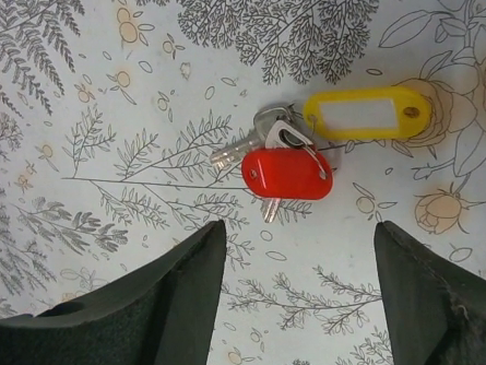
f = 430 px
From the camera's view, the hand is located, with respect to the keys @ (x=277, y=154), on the right.
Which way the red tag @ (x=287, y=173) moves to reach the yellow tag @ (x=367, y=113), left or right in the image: right.
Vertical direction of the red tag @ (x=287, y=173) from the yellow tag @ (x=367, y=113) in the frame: down
